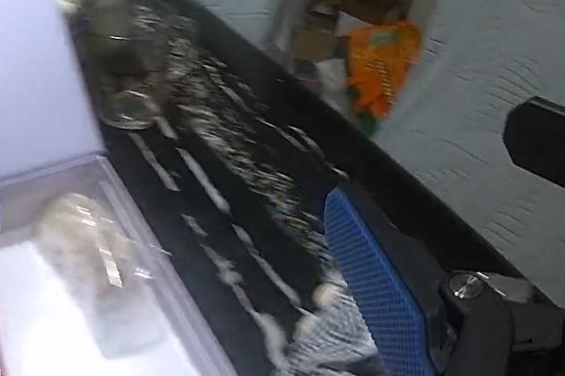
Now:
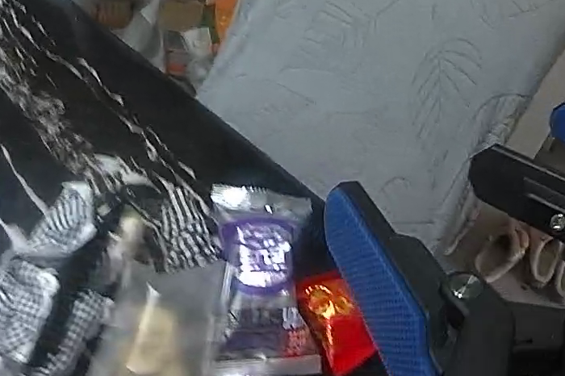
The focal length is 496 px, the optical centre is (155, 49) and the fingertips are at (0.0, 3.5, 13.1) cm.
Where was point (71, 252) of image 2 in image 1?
[364, 355]
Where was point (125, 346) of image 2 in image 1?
out of view
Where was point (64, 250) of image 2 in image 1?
[357, 353]
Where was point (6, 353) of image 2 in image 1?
out of view
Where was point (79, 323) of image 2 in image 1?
out of view
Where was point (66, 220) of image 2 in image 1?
[350, 321]
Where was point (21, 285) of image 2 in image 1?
out of view
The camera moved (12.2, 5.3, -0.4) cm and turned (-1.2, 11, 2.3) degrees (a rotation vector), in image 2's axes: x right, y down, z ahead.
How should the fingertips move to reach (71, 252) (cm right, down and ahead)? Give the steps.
In image 1: (364, 355)
Lens distortion: too large to triangulate
Depth by eye: about 24.6 cm
Right of the camera: about -4.5 cm
Down from the camera: about 10.8 cm
From the fingertips = (right, down, depth) - fingertips = (-4.5, 10.8, 24.6) - (0.0, 3.5, 13.1) = (-4.5, 7.3, 11.5) cm
Would the fingertips close on that exact spot? no
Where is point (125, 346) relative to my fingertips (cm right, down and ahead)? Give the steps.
In image 1: out of view, so can't triangulate
Depth by eye: about 23.3 cm
Right of the camera: about -1.6 cm
Down from the camera: about 16.0 cm
From the fingertips = (right, down, depth) - fingertips = (-1.6, 16.0, 23.3) - (0.0, 3.5, 13.1) = (-1.6, 12.5, 10.2) cm
Would the fingertips close on that exact spot? no
